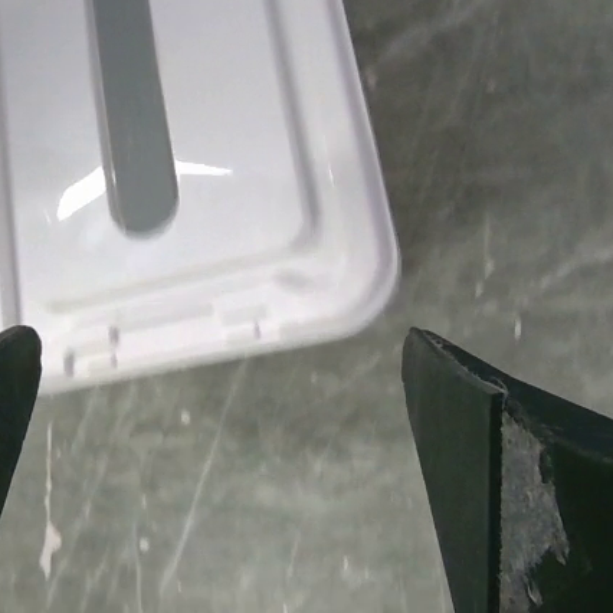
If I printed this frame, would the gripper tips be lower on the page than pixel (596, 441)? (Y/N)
N.
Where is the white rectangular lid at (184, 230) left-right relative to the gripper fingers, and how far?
That's 0.022 meters left.
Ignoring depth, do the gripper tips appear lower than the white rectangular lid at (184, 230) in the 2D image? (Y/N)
Y.
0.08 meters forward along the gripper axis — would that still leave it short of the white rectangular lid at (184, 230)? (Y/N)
Y
